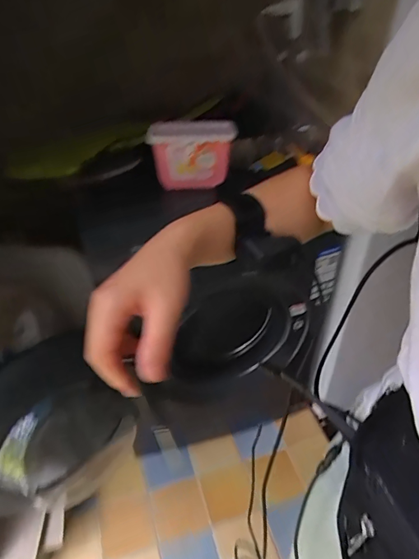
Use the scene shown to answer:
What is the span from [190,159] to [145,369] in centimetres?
61.3

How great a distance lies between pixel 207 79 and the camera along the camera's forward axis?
1073 millimetres

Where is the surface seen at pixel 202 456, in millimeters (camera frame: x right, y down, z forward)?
(-21, 532, 1249)

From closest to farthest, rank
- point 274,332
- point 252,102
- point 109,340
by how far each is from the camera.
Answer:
point 109,340
point 252,102
point 274,332

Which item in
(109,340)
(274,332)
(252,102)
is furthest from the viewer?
(274,332)

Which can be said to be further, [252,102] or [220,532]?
[220,532]

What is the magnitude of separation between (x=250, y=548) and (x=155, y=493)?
542 mm

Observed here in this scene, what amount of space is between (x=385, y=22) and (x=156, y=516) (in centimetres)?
128.4

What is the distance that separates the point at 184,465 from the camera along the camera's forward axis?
123.2cm

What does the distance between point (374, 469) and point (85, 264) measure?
98.9 cm

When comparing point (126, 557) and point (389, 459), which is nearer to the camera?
point (389, 459)

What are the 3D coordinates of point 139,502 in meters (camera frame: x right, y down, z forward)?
(-0.197, 0.623, 1.160)

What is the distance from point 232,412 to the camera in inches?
47.12

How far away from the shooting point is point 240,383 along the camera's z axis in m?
1.180

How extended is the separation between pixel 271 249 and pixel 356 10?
0.717 m

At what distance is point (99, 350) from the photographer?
0.304 meters

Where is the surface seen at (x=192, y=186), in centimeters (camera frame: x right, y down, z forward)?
(-3.5, -19.5, 87.1)

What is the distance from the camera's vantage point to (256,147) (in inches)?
41.83

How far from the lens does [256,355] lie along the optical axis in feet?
3.840

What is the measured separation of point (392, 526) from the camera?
11.34 inches

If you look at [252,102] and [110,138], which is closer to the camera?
[252,102]

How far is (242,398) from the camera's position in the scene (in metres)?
1.190

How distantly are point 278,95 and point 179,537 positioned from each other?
1.197m
